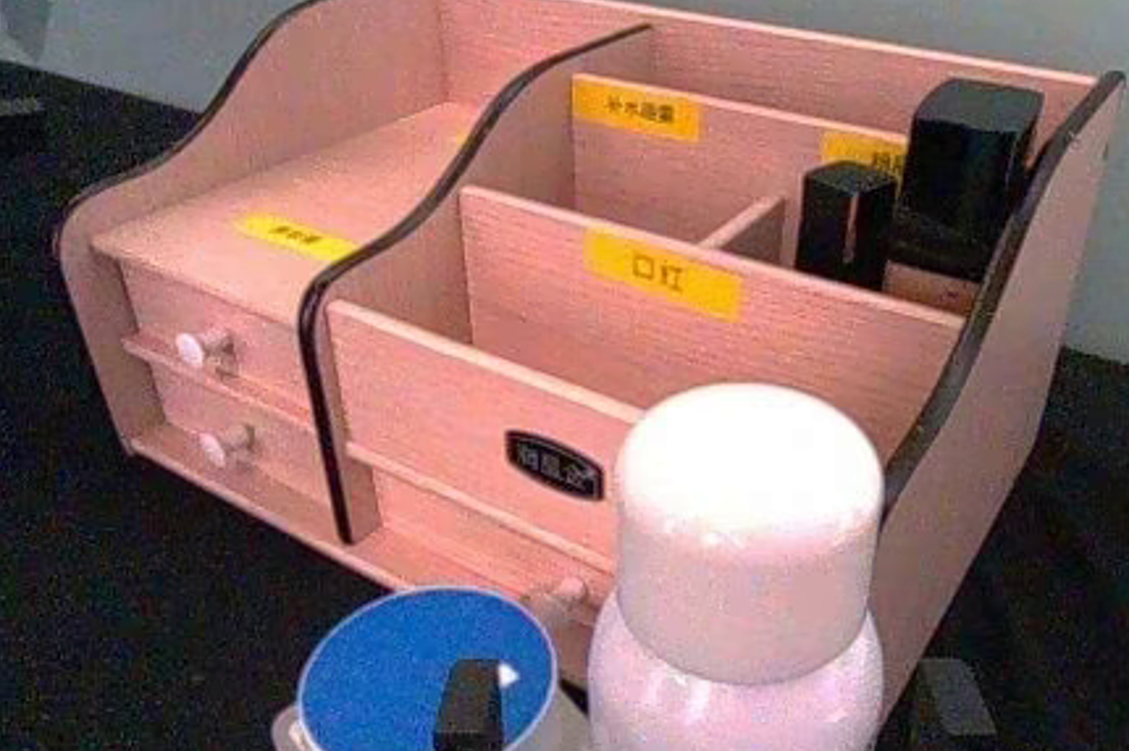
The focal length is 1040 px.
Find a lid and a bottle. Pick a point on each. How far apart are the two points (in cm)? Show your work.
Lid: at (746, 481), depth ≈ 12.9 cm
Bottle: at (733, 678), depth ≈ 13.4 cm
Gap in the image plane ≈ 2.6 cm
Depth gap = 13.4 - 12.9 = 0.5 cm
Straight-line distance = √(gap in the image plane² + depth gap²) = √(2.6² + 0.5²) = 2.6 cm
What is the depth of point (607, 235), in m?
0.291
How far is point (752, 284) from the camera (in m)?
0.271
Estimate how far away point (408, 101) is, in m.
0.436
